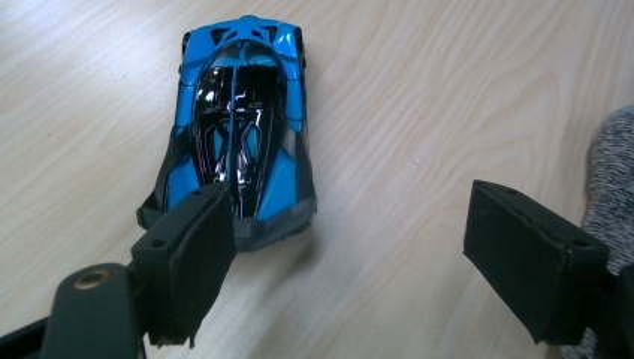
Query: Farther one, the spot at pixel (410, 33) or the blue toy car @ (238, 127)?
(A) the spot at pixel (410, 33) (B) the blue toy car @ (238, 127)
Result: A
Query: Estimate the camera's range to the spot at pixel (77, 213).
(A) 27.6 cm (B) 15.6 cm
Result: B
Query: Could you figure out which of the spot at pixel (515, 127) and the spot at pixel (458, 323) is farther away?
(A) the spot at pixel (458, 323) (B) the spot at pixel (515, 127)
Result: B
Query: For this photo, is the spot at pixel (583, 205) or the spot at pixel (259, 228) closer to the camera?
(A) the spot at pixel (259, 228) (B) the spot at pixel (583, 205)
Result: A
